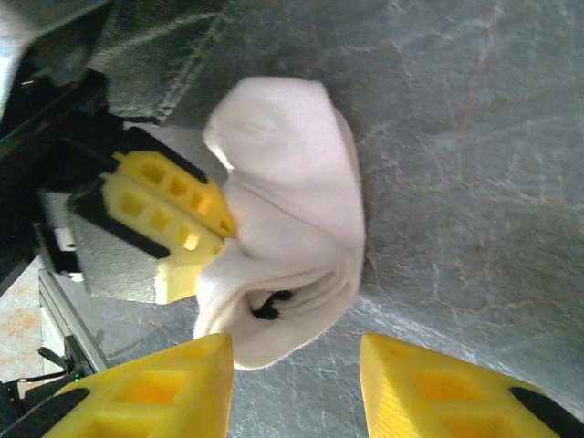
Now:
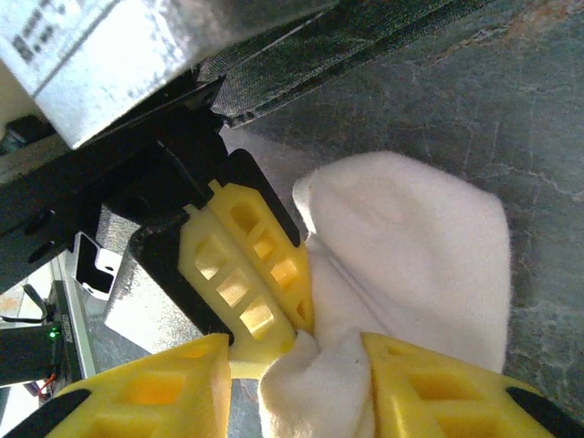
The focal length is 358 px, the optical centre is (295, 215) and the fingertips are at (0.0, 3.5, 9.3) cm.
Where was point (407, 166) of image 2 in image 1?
[260, 82]
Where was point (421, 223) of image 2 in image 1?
[283, 120]
